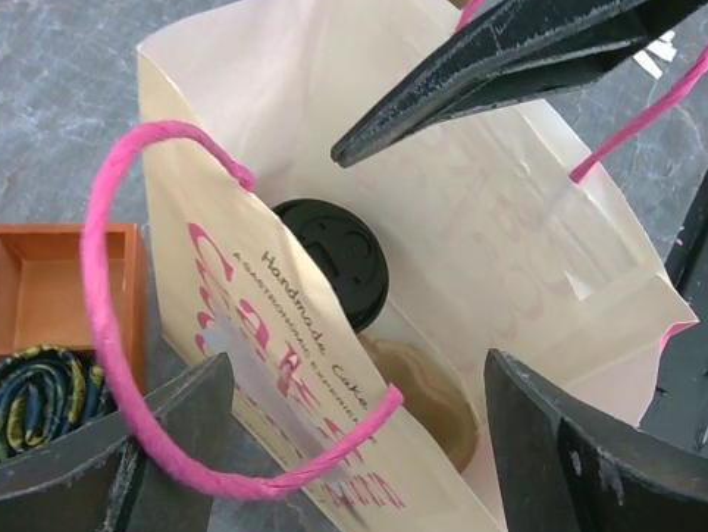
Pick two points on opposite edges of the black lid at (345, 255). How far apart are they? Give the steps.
Real size ≈ 7.6 cm
Opposite edges: (308, 199), (381, 308)
Size in pixels = sqrt((381 - 308)^2 + (308 - 199)^2) = 131 px
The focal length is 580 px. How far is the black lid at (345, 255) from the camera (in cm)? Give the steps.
Depth = focal length * real size / size in pixels = 580 * 7.6 / 131 = 33.6 cm
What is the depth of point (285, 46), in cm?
23.9
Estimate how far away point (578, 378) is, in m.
0.280
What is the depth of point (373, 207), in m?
0.339
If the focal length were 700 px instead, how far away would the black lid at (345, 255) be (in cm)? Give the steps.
Depth = focal length * real size / size in pixels = 700 * 7.6 / 131 = 40.6 cm
